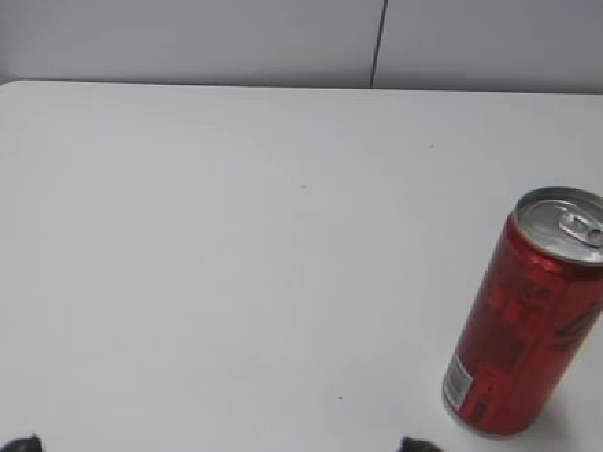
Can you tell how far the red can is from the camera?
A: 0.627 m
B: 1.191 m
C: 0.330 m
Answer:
C
